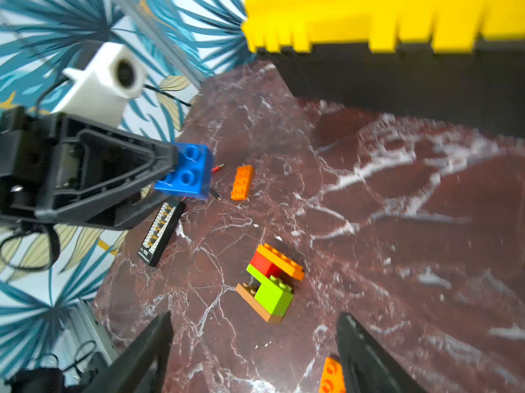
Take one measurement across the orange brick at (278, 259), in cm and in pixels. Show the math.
True span ≈ 7.0 cm
Edge pixels: (258, 246), (303, 276)
Apparent span = √((303 − 258)² + (276 − 246)²) = 54 px
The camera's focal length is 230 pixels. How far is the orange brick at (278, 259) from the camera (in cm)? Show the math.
Depth = focal length × true span ÷ apparent span = 230 × 7.0 ÷ 54 = 29.8 cm
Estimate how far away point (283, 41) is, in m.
0.29
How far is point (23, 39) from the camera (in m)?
0.49
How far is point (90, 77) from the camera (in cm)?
17.6
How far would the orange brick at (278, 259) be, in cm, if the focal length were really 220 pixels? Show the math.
Depth = focal length × true span ÷ apparent span = 220 × 7.0 ÷ 54 = 28.5 cm
